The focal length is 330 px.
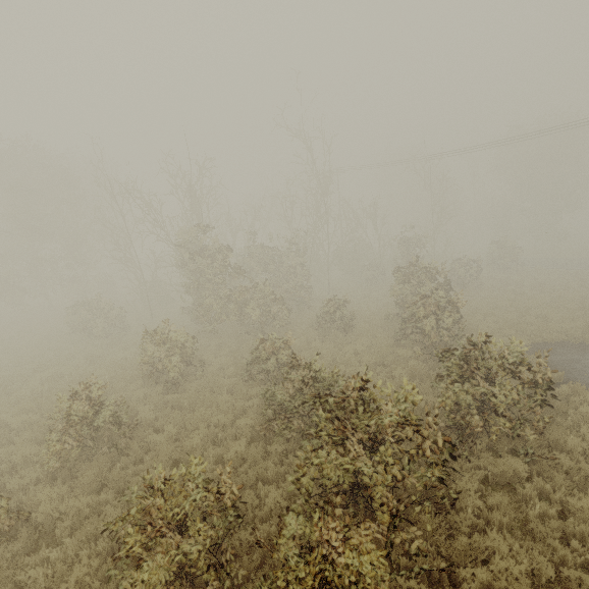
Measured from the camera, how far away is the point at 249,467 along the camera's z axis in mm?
8358

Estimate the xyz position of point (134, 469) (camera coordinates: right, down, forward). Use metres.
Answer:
(-4.17, 4.56, 8.41)

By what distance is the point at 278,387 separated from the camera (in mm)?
8793

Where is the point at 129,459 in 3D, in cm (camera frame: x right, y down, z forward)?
(-444, 446, 874)

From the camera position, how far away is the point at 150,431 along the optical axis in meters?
9.77

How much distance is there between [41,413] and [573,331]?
857 inches

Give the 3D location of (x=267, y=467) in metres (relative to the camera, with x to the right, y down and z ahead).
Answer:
(-0.67, 4.31, 8.06)

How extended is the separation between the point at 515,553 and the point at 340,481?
124 inches

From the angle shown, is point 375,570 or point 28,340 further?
point 28,340

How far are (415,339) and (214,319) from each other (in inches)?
406

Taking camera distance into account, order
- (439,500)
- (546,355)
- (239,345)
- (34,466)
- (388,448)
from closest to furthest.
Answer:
(388,448) → (439,500) → (546,355) → (34,466) → (239,345)

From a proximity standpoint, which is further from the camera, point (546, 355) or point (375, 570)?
point (546, 355)

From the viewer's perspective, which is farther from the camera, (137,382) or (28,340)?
(28,340)

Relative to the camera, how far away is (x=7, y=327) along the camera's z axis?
25.2 meters

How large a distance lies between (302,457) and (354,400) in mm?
1356

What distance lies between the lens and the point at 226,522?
17.3ft

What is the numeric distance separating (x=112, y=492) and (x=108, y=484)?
229 mm

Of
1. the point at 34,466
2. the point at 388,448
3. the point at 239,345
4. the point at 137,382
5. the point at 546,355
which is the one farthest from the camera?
the point at 239,345

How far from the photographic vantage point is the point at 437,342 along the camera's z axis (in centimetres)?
1296

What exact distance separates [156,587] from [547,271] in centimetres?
3452

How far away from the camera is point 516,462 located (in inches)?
279

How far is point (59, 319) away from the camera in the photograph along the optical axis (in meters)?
25.8
